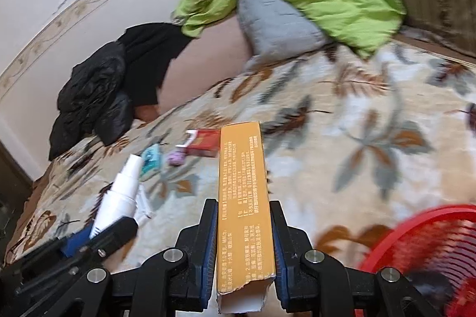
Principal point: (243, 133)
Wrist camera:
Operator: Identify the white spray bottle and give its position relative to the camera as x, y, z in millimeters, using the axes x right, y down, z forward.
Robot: (-93, 43, 179)
